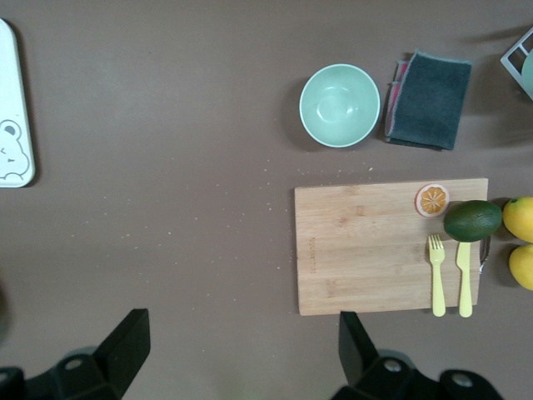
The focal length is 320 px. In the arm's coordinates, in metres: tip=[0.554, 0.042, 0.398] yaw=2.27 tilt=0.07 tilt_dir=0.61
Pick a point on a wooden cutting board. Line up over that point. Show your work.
Wooden cutting board: at (361, 233)
Where the gripper would land: (261, 194)
Gap right in the picture ≈ 0.172 m
Gap up in the picture ≈ -0.069 m
Picture right, in the arm's axes = (cos(yaw), sin(yaw)) = (cos(2.27), sin(2.27)) = (-0.644, 0.765)
Picture up, in the arm's axes = (-sin(yaw), cos(yaw)) = (-0.765, -0.644)
Move = gap right * picture right + gap up * picture up = 0.172 * (-0.644, 0.765) + (-0.069) * (-0.765, -0.644) = (-0.058, 0.176) m
Goal = tip + move = (0.554, 0.042) + (-0.058, 0.176) = (0.496, 0.218) m
Distance to move = sqrt((-0.058)^2 + 0.176^2) = 0.185 m
Lined up already (within 0.02 m)? 0.185 >= 0.02, so no
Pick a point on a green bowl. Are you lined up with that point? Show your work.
Green bowl: at (339, 99)
Where the gripper would land: (261, 194)
Gap right in the picture ≈ 0.126 m
Gap up in the picture ≈ 0.154 m
Picture right, in the arm's axes = (cos(yaw), sin(yaw)) = (cos(2.27), sin(2.27)) = (-0.644, 0.765)
Picture up, in the arm's axes = (-sin(yaw), cos(yaw)) = (-0.765, -0.644)
Move = gap right * picture right + gap up * picture up = 0.126 * (-0.644, 0.765) + 0.154 * (-0.765, -0.644) = (-0.199, -0.003) m
Goal = tip + move = (0.554, 0.042) + (-0.199, -0.003) = (0.355, 0.039) m
Distance to move = sqrt((-0.199)^2 + (-0.003)^2) = 0.199 m
Lined up (within 0.02 m)? 0.199 >= 0.02, so no
